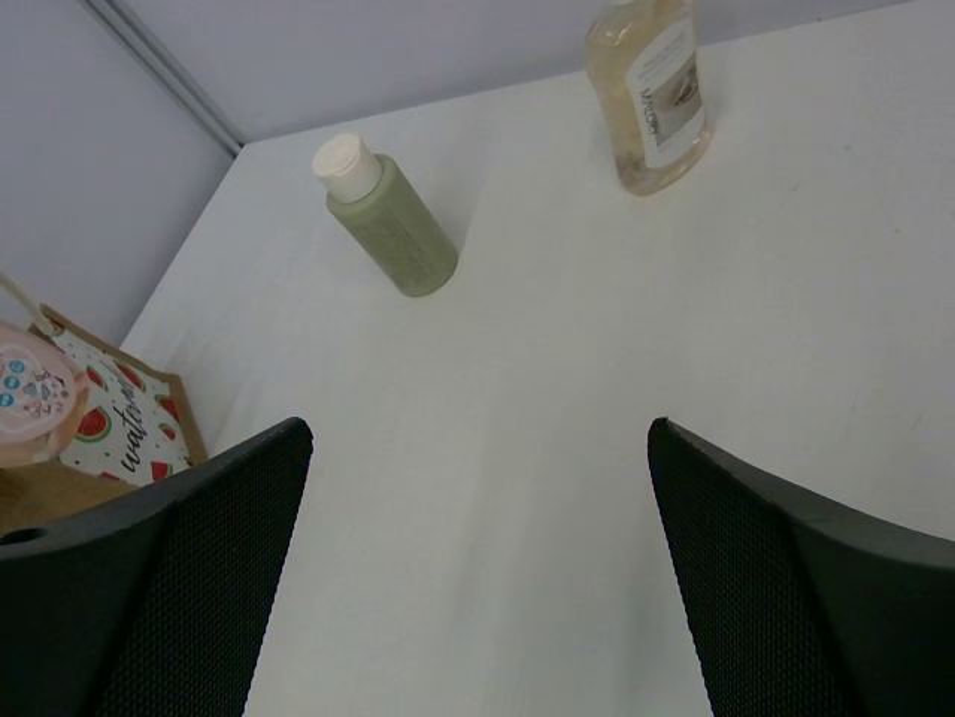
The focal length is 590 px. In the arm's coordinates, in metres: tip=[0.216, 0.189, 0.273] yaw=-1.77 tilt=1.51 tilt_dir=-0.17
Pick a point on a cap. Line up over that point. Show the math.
Cap: pixel (30, 396)
Spot straight below the gripper: (675, 619)
Offset right in the picture ≈ -0.370 m
Offset up in the picture ≈ 0.139 m
Picture right, in the arm's axes = (cos(yaw), sin(yaw)) = (cos(-1.77), sin(-1.77)) = (-0.198, -0.980)
Picture up, in the arm's axes = (-sin(yaw), cos(yaw)) = (0.980, -0.198)
Move = offset right × picture right + offset up × picture up = -0.370 × (-0.198, -0.980) + 0.139 × (0.980, -0.198) = (0.209, 0.335) m
Goal = tip + move = (0.216, 0.189) + (0.209, 0.335) = (0.425, 0.524) m
Distance to move = √(0.209² + 0.335²) = 0.395 m
Lined up to begin with (within 0.02 m)? 0.395 ≥ 0.02, so no
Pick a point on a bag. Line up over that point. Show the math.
Bag: pixel (127, 433)
Spot straight below the gripper: (675, 619)
Offset right in the picture ≈ -0.385 m
Offset up in the picture ≈ 0.153 m
Picture right, in the arm's axes = (cos(yaw), sin(yaw)) = (cos(-1.77), sin(-1.77)) = (-0.198, -0.980)
Picture up, in the arm's axes = (-sin(yaw), cos(yaw)) = (0.980, -0.198)
Move = offset right × picture right + offset up × picture up = -0.385 × (-0.198, -0.980) + 0.153 × (0.980, -0.198) = (0.226, 0.347) m
Goal = tip + move = (0.216, 0.189) + (0.226, 0.347) = (0.442, 0.536) m
Distance to move = √(0.226² + 0.347²) = 0.414 m
Lined up to begin with (within 0.02 m)? 0.414 ≥ 0.02, so no
